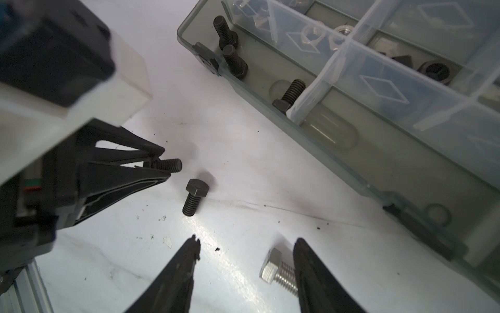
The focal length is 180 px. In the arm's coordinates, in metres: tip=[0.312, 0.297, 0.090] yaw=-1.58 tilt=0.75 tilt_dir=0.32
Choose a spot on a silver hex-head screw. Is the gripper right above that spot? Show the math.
Silver hex-head screw: at (279, 268)
Spot straight below the gripper: (266, 223)
Error right in the image ≈ 0.012 m
Error up in the image ≈ -0.027 m
Image right, in the arm's axes = (cos(yaw), sin(yaw)) = (cos(-1.58), sin(-1.58)) = (-0.009, -1.000)
Image up, in the arm's axes = (-sin(yaw), cos(yaw)) = (1.000, -0.009)
Move = error right · image right + error up · image up = 0.012 · (-0.009, -1.000) + (-0.027) · (1.000, -0.009) = (-0.027, -0.012) m
Target = tip + move = (0.312, 0.297) + (-0.027, -0.012) = (0.285, 0.285) m
Distance to move = √((-0.027)² + (-0.012)²) = 0.030 m
Lined up (within 0.02 m)? 0.030 ≥ 0.02, so no
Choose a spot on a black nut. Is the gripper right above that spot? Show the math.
Black nut: at (434, 71)
Spot straight below the gripper: (266, 223)
Error right in the image ≈ 0.142 m
Error up in the image ≈ 0.113 m
Image right, in the arm's axes = (cos(yaw), sin(yaw)) = (cos(-1.58), sin(-1.58)) = (-0.009, -1.000)
Image up, in the arm's axes = (-sin(yaw), cos(yaw)) = (1.000, -0.009)
Move = error right · image right + error up · image up = 0.142 · (-0.009, -1.000) + 0.113 · (1.000, -0.009) = (0.112, -0.143) m
Target = tip + move = (0.312, 0.297) + (0.112, -0.143) = (0.424, 0.154) m
Distance to move = √(0.112² + (-0.143)²) = 0.182 m
Lined up (within 0.02 m)? 0.182 ≥ 0.02, so no
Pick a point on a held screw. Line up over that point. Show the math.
Held screw: at (169, 164)
Spot straight below the gripper: (266, 223)
Error right in the image ≈ -0.101 m
Error up in the image ≈ 0.055 m
Image right, in the arm's axes = (cos(yaw), sin(yaw)) = (cos(-1.58), sin(-1.58)) = (-0.009, -1.000)
Image up, in the arm's axes = (-sin(yaw), cos(yaw)) = (1.000, -0.009)
Move = error right · image right + error up · image up = -0.101 · (-0.009, -1.000) + 0.055 · (1.000, -0.009) = (0.056, 0.101) m
Target = tip + move = (0.312, 0.297) + (0.056, 0.101) = (0.368, 0.398) m
Distance to move = √(0.056² + 0.101²) = 0.115 m
Lined up before the move (within 0.02 m)? 0.115 ≥ 0.02, so no
